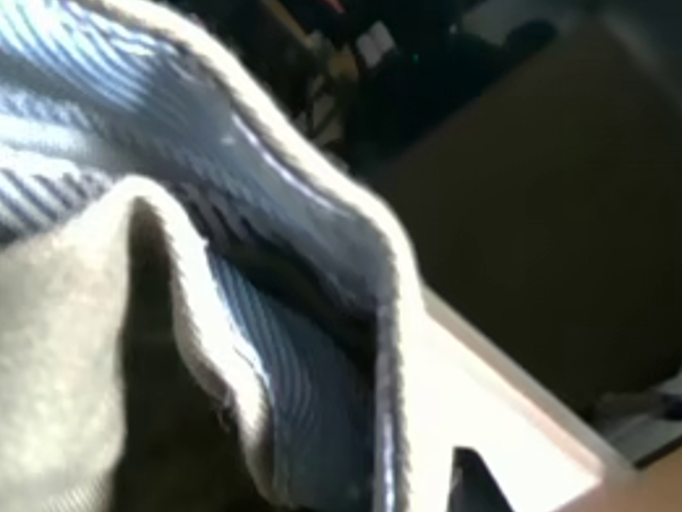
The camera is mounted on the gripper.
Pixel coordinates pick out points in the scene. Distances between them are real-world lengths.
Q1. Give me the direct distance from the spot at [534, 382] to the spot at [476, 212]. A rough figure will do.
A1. 0.29 m

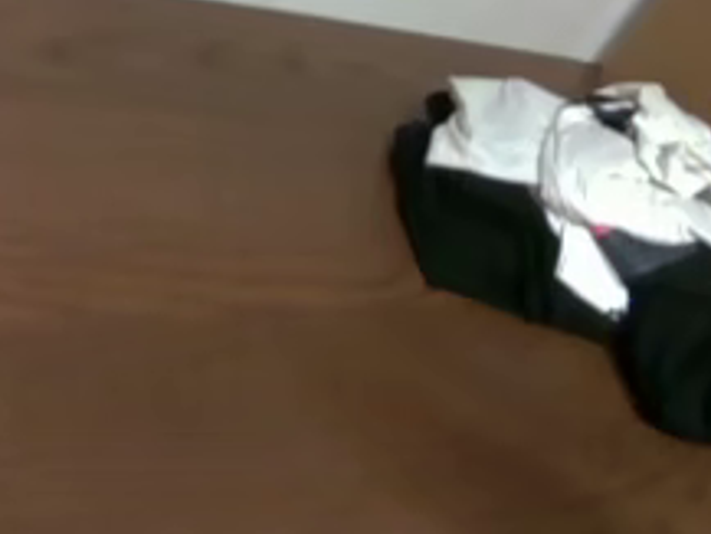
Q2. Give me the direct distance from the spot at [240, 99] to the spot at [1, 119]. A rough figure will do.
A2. 0.21 m

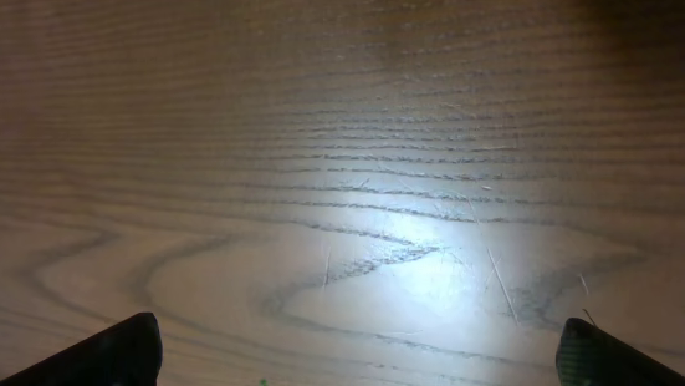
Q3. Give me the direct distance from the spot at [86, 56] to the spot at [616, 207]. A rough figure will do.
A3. 0.26 m

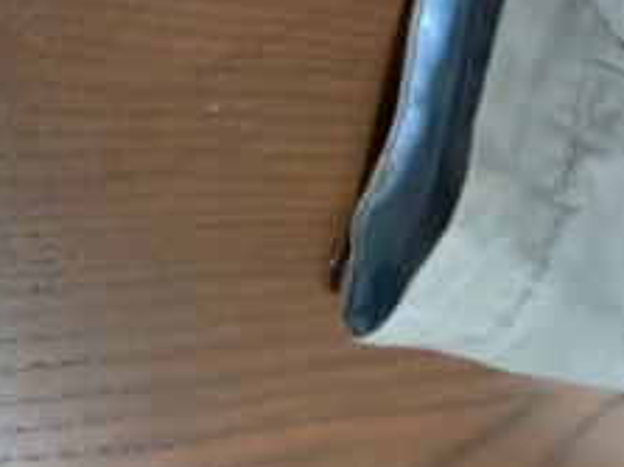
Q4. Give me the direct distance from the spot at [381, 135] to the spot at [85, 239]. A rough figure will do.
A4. 0.08 m

